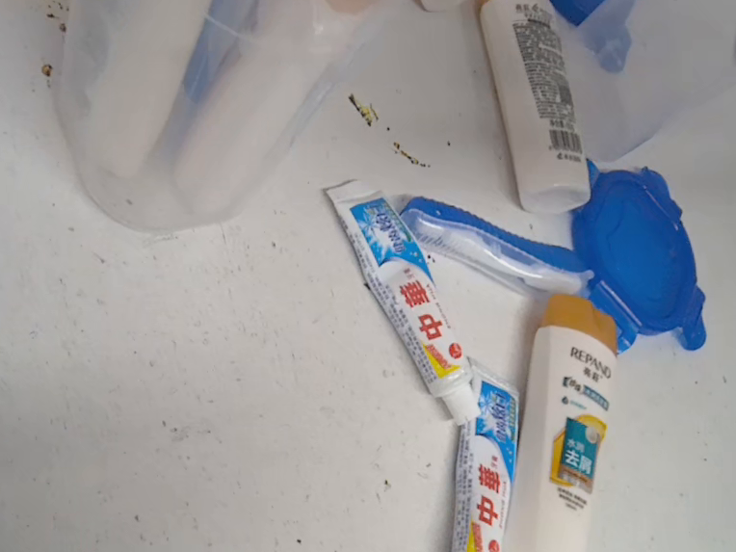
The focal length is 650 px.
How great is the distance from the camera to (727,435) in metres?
0.383

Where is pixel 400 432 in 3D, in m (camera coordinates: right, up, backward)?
(0.013, -0.061, -0.262)

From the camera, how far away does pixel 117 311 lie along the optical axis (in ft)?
0.701

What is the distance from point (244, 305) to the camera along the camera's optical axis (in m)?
0.242

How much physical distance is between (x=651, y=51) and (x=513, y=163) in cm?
8.9

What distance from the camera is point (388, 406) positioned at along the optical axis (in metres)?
0.263

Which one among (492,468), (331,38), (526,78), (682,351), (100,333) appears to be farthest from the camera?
(682,351)

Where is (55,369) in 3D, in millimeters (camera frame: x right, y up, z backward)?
(-100, -29, -195)

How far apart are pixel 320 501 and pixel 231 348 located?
6.2cm

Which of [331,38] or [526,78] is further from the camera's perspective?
[526,78]

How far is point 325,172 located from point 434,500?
0.449 ft

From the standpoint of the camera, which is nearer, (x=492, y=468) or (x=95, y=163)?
(x=95, y=163)

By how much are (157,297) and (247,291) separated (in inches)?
1.41

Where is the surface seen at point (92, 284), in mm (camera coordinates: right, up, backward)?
(-93, -4, -212)

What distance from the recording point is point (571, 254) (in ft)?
1.123

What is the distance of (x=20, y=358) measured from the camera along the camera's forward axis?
0.190m

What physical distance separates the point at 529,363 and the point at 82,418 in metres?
0.201

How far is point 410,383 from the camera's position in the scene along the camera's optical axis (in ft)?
0.899

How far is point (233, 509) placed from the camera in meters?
0.211

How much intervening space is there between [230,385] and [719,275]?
0.336m

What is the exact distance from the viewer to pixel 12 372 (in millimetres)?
187

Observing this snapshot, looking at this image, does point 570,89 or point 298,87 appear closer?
point 298,87

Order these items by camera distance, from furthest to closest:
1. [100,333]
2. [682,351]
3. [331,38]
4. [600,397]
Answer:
1. [682,351]
2. [600,397]
3. [100,333]
4. [331,38]
